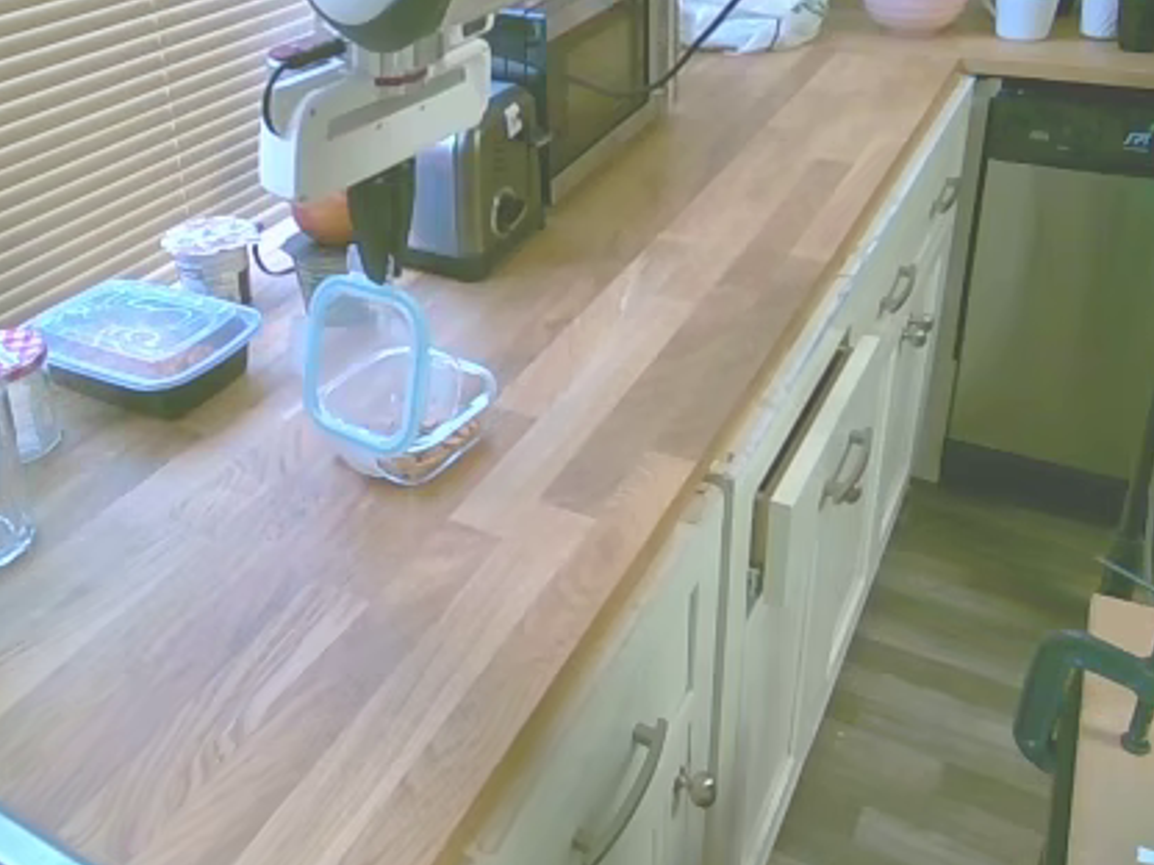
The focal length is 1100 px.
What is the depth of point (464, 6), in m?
0.570
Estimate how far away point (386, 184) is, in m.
0.766
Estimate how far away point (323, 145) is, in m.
0.690
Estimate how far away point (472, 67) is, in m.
0.784
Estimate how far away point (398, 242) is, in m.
0.801
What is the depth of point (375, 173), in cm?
75.2
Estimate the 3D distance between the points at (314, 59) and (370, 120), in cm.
6.2
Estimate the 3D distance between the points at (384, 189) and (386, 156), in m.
0.031
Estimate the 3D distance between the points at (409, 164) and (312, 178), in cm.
10.4
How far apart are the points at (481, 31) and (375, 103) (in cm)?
9.5
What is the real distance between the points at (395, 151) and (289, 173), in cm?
9.5
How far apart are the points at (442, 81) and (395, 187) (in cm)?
8.1
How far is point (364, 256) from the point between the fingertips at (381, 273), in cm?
2.1
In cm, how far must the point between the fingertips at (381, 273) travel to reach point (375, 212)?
6.6
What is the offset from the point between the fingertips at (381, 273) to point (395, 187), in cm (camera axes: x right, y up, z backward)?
1.4, 6.1, 4.3
